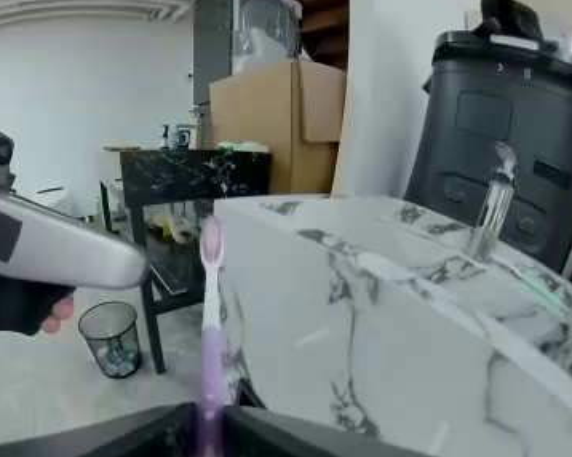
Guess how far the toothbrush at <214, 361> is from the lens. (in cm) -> Approximately 10 cm
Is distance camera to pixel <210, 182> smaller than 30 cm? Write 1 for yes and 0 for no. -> 0
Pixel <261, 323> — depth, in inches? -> Approximately 9 in
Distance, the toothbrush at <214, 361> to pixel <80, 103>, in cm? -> Approximately 325 cm
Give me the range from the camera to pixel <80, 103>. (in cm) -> Approximately 202 cm
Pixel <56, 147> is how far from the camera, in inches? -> Approximately 76 in
